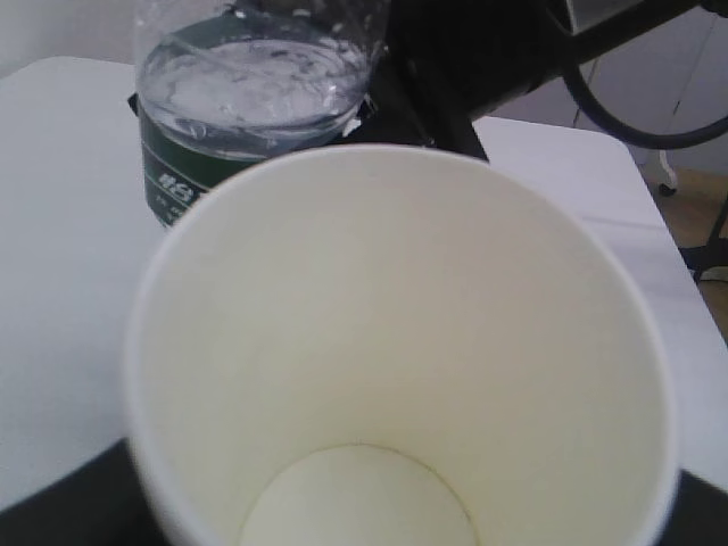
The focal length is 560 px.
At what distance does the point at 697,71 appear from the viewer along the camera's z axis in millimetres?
2006

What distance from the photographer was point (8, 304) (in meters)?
0.295

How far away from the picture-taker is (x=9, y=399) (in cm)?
24.8

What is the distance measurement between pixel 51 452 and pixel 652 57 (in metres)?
2.156

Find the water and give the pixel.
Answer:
(256, 92)

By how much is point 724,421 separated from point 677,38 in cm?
202.3

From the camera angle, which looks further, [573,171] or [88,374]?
[573,171]

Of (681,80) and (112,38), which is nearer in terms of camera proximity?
(112,38)

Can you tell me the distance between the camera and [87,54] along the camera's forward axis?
0.611 m

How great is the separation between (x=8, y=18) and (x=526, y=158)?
47.8 cm

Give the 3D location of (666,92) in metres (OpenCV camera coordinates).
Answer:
(1.086, -0.582, 2.032)

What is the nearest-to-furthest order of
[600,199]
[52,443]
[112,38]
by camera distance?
[52,443]
[600,199]
[112,38]

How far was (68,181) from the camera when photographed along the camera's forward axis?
39.2cm

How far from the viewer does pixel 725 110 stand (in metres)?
2.149

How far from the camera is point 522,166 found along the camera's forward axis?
46.4cm

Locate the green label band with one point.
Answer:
[172,171]

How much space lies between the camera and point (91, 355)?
27.2cm

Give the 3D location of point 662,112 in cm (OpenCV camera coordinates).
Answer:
(110.3, -52.6, 208.7)

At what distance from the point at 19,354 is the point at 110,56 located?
468mm
